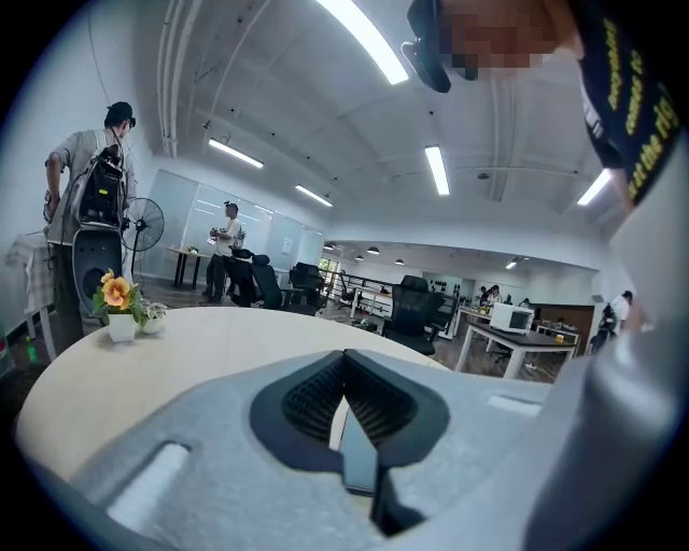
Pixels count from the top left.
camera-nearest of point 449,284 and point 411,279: point 411,279
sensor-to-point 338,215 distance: 5.7 meters
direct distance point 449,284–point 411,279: 3.6 meters
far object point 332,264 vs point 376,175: point 332,264
